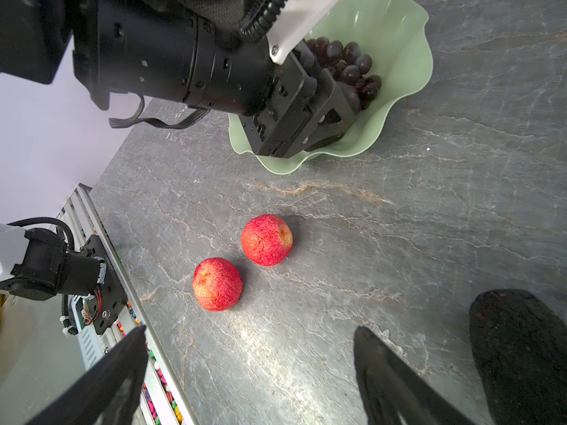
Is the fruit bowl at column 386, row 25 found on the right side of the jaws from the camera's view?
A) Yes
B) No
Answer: A) Yes
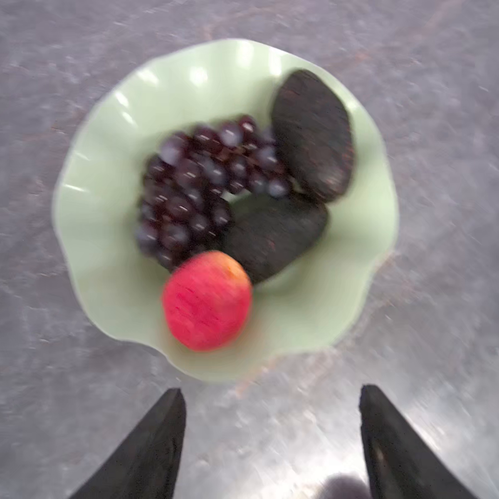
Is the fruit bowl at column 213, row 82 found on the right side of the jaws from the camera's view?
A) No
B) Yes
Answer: A) No
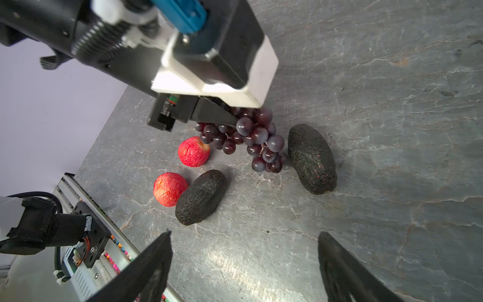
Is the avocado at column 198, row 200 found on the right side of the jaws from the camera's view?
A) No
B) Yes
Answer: A) No
